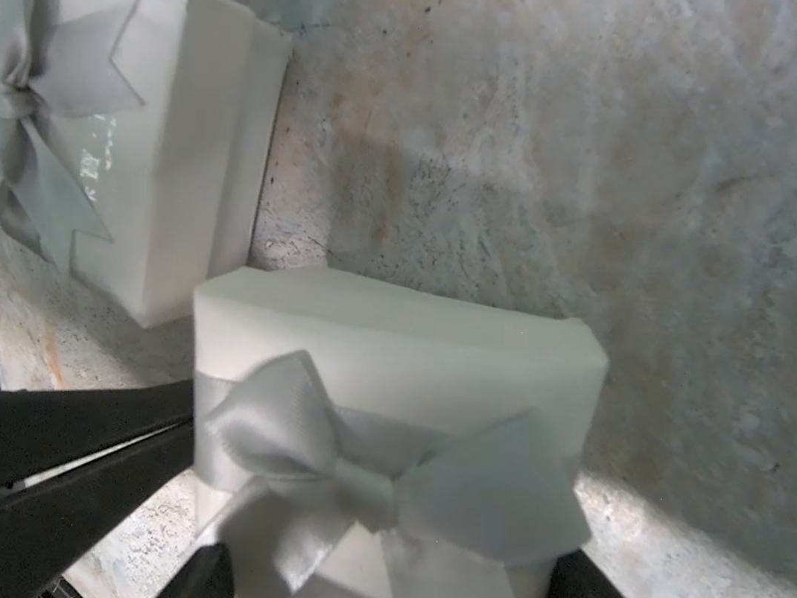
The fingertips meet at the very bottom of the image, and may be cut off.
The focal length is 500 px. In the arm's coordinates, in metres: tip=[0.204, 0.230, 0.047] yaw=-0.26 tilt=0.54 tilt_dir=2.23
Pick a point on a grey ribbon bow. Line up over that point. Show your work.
Grey ribbon bow: pixel (327, 467)
Going straight down, the gripper lands at: (378, 575)
Error right in the picture ~ -0.008 m
Error up in the picture ~ 0.022 m
Picture right, in the arm's axes = (cos(yaw), sin(yaw)) = (cos(-0.26), sin(-0.26)) = (0.966, -0.257)
Picture up, in the arm's axes = (-sin(yaw), cos(yaw)) = (0.257, 0.966)
Move = error right * picture right + error up * picture up = -0.008 * (0.966, -0.257) + 0.022 * (0.257, 0.966) = (-0.002, 0.023) m
Goal = tip + move = (0.204, 0.230) + (-0.002, 0.023) = (0.202, 0.253) m
Distance to move = sqrt((-0.002)**2 + 0.023**2) = 0.023 m
Lined up before moving (within 0.02 m)? 0.023 >= 0.02, so no
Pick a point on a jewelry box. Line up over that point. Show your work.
Jewelry box: pixel (390, 340)
Going straight down, the gripper lands at: (378, 575)
Error right in the picture ~ 0.002 m
Error up in the picture ~ 0.043 m
Picture right, in the arm's axes = (cos(yaw), sin(yaw)) = (cos(-0.26), sin(-0.26)) = (0.966, -0.257)
Picture up, in the arm's axes = (-sin(yaw), cos(yaw)) = (0.257, 0.966)
Move = error right * picture right + error up * picture up = 0.002 * (0.966, -0.257) + 0.043 * (0.257, 0.966) = (0.013, 0.041) m
Goal = tip + move = (0.204, 0.230) + (0.013, 0.041) = (0.217, 0.271) m
Distance to move = sqrt(0.013**2 + 0.041**2) = 0.043 m
Lined up before moving (within 0.02 m)? 0.043 >= 0.02, so no
